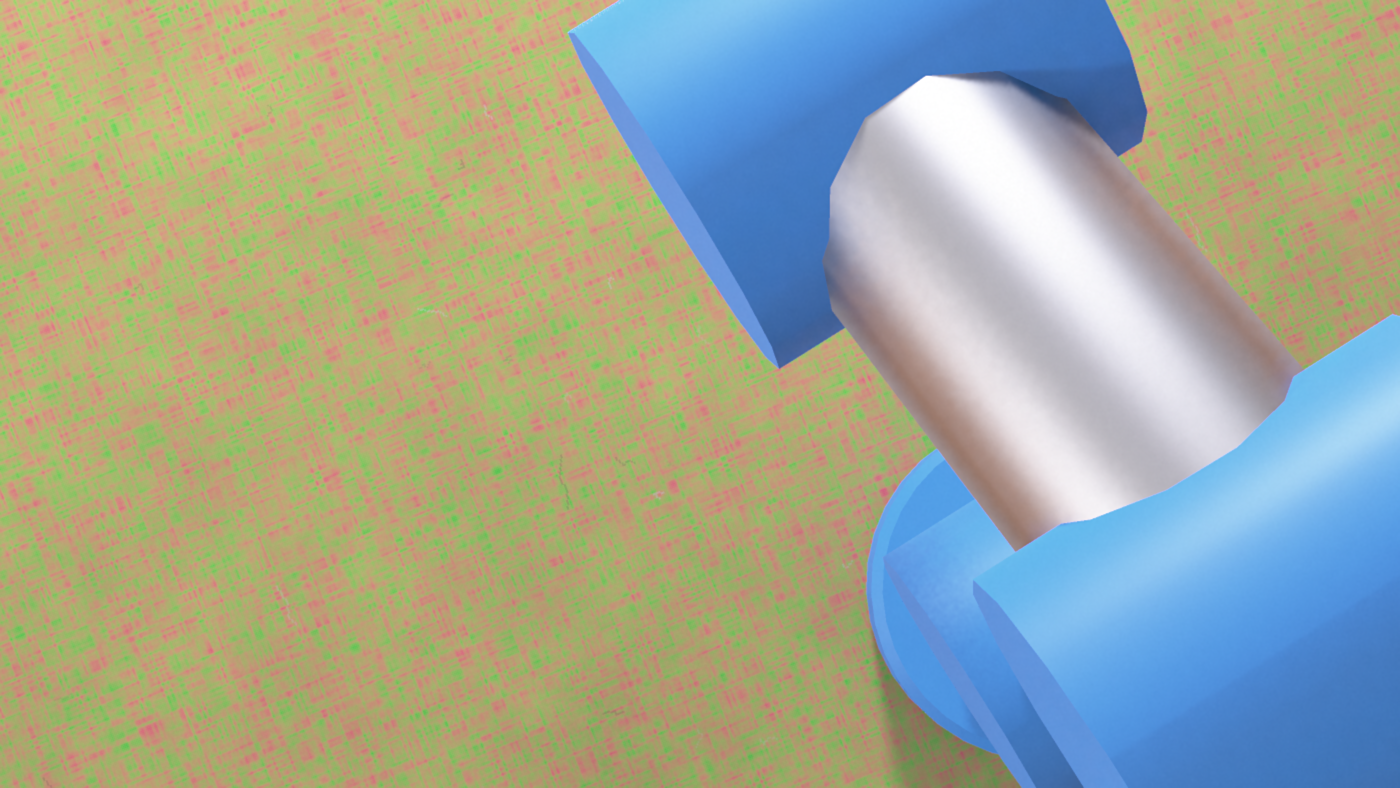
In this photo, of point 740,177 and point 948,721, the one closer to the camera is point 740,177.
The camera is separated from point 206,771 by 0.953 metres.
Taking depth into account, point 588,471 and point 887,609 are 0.131 metres apart.
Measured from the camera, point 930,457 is 0.929 metres away.
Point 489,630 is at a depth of 0.956 metres.
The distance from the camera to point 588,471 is 0.960 metres.
